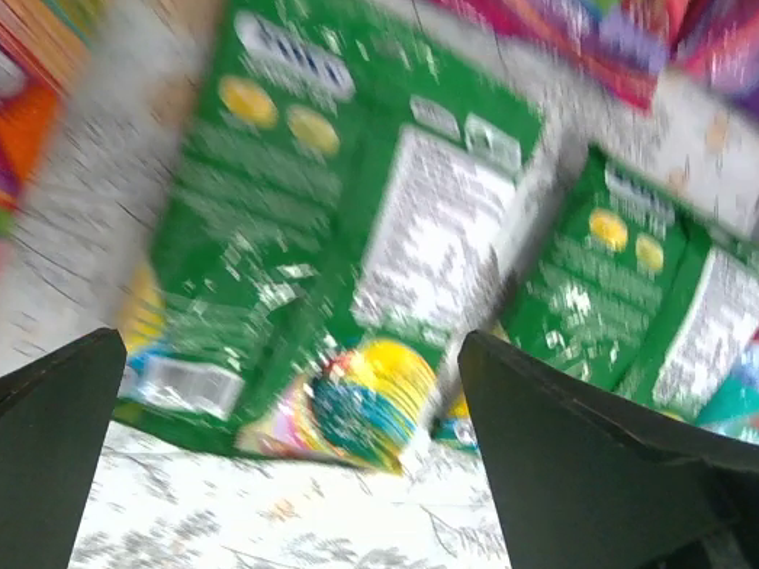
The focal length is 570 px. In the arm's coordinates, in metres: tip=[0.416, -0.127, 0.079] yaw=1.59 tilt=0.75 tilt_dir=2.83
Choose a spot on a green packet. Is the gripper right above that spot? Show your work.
Green packet: at (331, 105)
Spot straight below the gripper: (250, 302)
Error right in the image ~ 0.029 m
Error up in the image ~ 0.066 m
Image right, in the arm's axes = (cos(yaw), sin(yaw)) = (cos(1.59), sin(1.59)) = (-0.019, 1.000)
Image up, in the arm's axes = (-sin(yaw), cos(yaw)) = (-1.000, -0.019)
Move = error right * image right + error up * image up = 0.029 * (-0.019, 1.000) + 0.066 * (-1.000, -0.019) = (-0.067, 0.028) m
New position = tip + move = (0.416, -0.127) + (-0.067, 0.028) = (0.349, -0.099) m
Distance to move = sqrt((-0.067)**2 + 0.028**2) = 0.073 m
Lined up (within 0.02 m)? 0.073 >= 0.02, so no
